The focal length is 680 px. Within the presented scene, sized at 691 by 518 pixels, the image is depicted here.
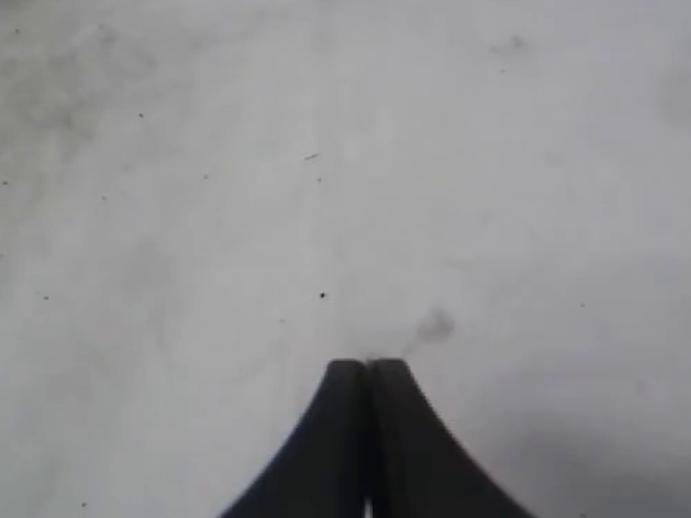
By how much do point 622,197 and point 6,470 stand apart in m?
0.193

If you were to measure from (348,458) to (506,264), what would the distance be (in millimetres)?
109

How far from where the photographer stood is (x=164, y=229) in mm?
227

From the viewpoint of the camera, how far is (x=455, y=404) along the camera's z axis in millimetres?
174

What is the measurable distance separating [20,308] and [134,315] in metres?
0.045

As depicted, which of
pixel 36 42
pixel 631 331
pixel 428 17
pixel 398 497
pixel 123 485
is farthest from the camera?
pixel 36 42

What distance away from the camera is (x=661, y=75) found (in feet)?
0.626

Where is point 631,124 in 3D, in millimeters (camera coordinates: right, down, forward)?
(80, -38, 188)

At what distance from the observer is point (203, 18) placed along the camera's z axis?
26.3cm

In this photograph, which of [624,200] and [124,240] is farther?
[124,240]

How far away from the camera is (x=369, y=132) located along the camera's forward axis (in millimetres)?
216

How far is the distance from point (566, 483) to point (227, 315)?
10.4cm

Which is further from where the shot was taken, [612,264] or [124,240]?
[124,240]

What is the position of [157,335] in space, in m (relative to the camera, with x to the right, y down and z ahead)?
(-0.057, 0.023, 0.211)

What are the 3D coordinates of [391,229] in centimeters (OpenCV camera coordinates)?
(1.3, -0.9, 20.0)

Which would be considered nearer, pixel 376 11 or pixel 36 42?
pixel 376 11

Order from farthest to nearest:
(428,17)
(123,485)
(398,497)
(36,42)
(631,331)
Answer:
(36,42), (428,17), (123,485), (631,331), (398,497)

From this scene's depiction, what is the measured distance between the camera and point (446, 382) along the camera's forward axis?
0.580ft

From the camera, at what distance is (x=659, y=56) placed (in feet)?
0.635

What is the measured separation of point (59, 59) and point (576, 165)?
0.211 metres

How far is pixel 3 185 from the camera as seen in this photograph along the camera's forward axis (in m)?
0.260

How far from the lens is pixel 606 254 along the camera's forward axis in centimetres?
17.6

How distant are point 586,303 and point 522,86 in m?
0.071
